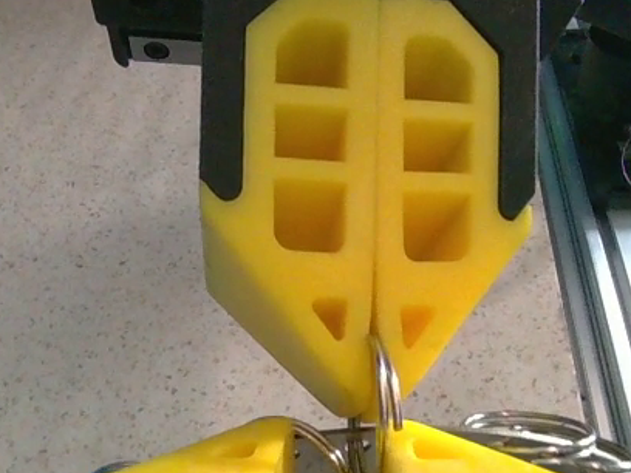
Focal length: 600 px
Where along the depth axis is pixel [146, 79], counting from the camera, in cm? 55.7 centimeters
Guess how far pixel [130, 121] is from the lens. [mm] 520 millimeters
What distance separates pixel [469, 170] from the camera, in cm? 9.0 centimeters
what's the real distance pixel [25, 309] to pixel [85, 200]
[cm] 9.9 centimeters
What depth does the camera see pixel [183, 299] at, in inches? 15.5 inches
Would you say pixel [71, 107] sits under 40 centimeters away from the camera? no
